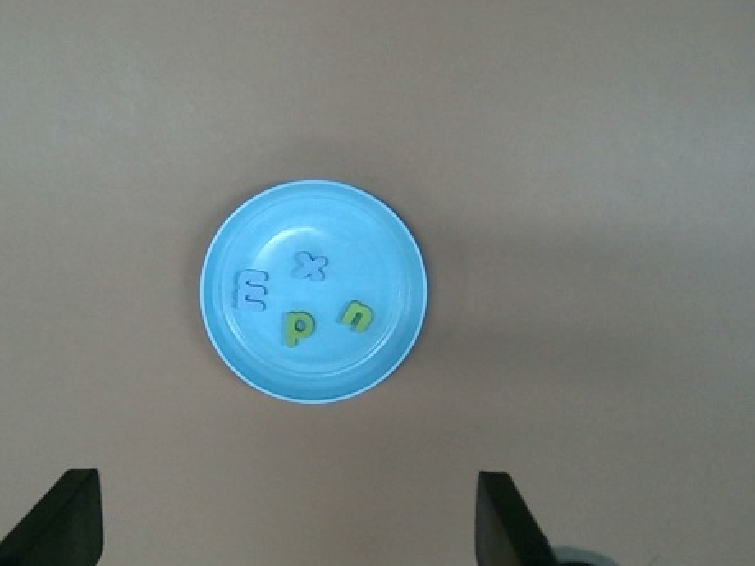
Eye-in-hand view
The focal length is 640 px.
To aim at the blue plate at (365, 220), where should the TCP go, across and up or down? Just 4.2 centimetres right and 6.8 centimetres up.
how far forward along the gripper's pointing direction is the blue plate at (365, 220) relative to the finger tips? The blue plate at (365, 220) is 41.5 centimetres ahead.
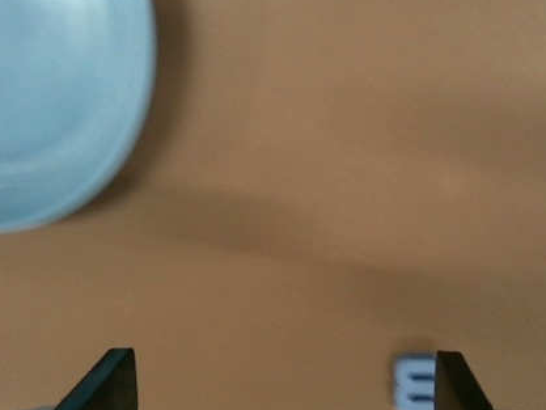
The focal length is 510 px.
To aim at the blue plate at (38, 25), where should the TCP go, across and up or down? Just 12.3 centimetres left and 13.3 centimetres up.
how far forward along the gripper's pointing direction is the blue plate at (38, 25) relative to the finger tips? The blue plate at (38, 25) is 8.9 centimetres ahead.
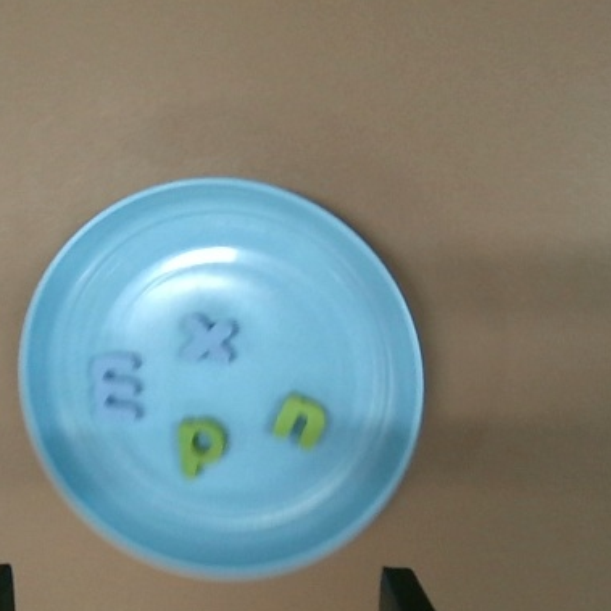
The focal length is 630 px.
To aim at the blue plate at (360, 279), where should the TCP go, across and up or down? Just 6.8 centimetres right and 9.1 centimetres up.
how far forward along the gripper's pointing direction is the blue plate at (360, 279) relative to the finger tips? The blue plate at (360, 279) is 13.7 centimetres ahead.
